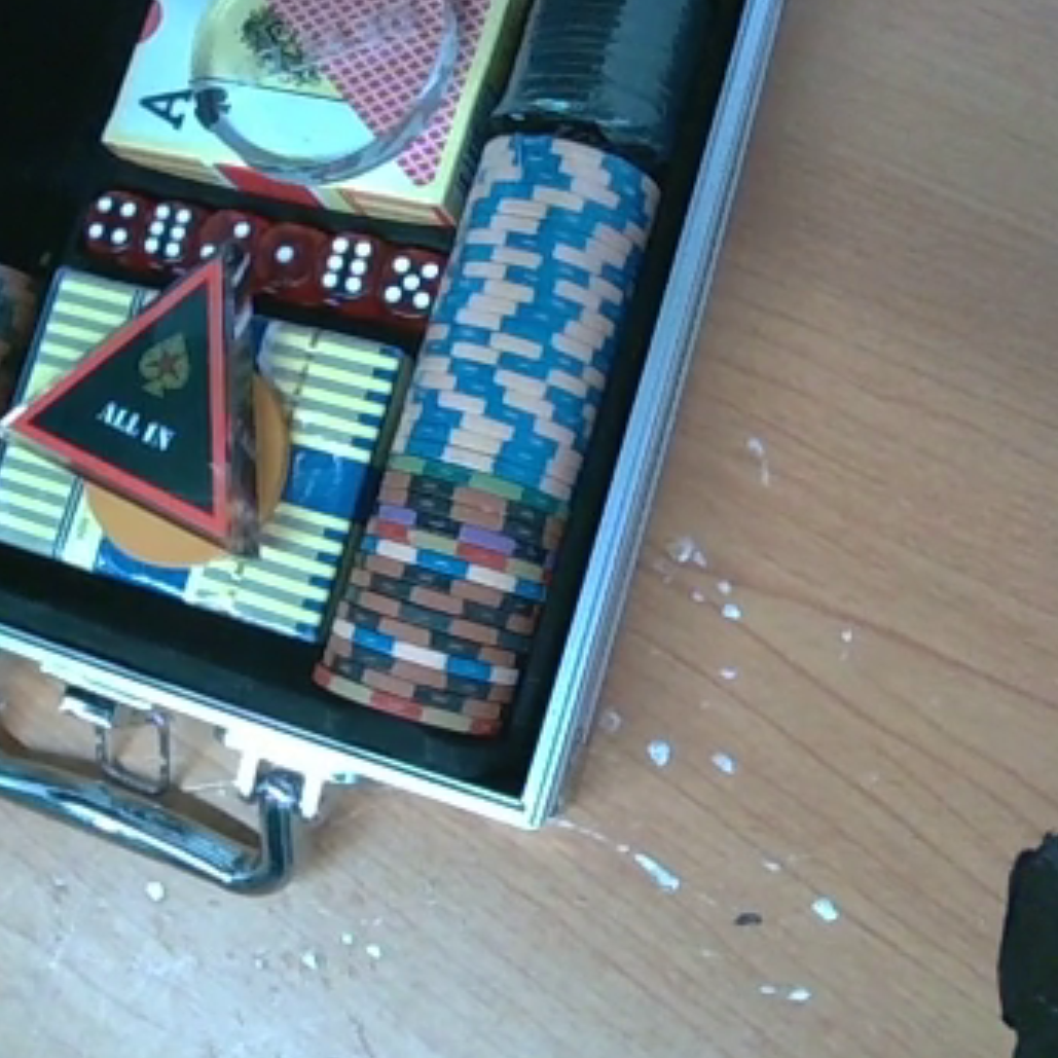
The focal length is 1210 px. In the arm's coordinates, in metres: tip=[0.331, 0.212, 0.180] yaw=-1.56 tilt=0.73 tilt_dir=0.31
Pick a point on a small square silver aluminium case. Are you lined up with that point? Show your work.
Small square silver aluminium case: pixel (309, 763)
Spot straight below the gripper: (706, 772)
Gap right in the picture ≈ -0.076 m
Gap up in the picture ≈ 0.003 m
Picture right, in the arm's axes = (cos(yaw), sin(yaw)) = (cos(-1.56), sin(-1.56)) = (0.011, -1.000)
Picture up, in the arm's axes = (-sin(yaw), cos(yaw)) = (1.000, 0.011)
Move = gap right × picture right + gap up × picture up = -0.076 × (0.011, -1.000) + 0.003 × (1.000, 0.011) = (0.002, 0.076) m
Goal = tip + move = (0.331, 0.212) + (0.002, 0.076) = (0.333, 0.288) m
Distance to move = √(0.002² + 0.076²) = 0.076 m
Lined up (within 0.02 m)? 0.076 ≥ 0.02, so no
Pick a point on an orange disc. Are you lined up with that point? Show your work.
Orange disc: pixel (140, 532)
Spot straight below the gripper: (706, 772)
Gap right in the picture ≈ -0.116 m
Gap up in the picture ≈ 0.051 m
Picture right, in the arm's axes = (cos(yaw), sin(yaw)) = (cos(-1.56), sin(-1.56)) = (0.011, -1.000)
Picture up, in the arm's axes = (-sin(yaw), cos(yaw)) = (1.000, 0.011)
Move = gap right × picture right + gap up × picture up = -0.116 × (0.011, -1.000) + 0.051 × (1.000, 0.011) = (0.050, 0.117) m
Goal = tip + move = (0.331, 0.212) + (0.050, 0.117) = (0.381, 0.329) m
Distance to move = √(0.050² + 0.117²) = 0.127 m
Lined up (within 0.02 m)? 0.127 ≥ 0.02, so no
